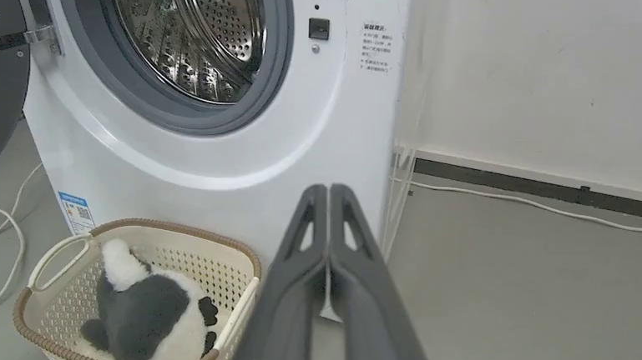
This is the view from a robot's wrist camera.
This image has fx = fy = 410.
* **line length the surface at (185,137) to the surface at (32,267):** 46.7 centimetres.
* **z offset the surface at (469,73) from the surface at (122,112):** 29.4 centimetres.
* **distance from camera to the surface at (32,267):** 77.6 centimetres.
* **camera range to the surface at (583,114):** 86.2 centimetres.
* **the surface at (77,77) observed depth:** 59.9 centimetres.
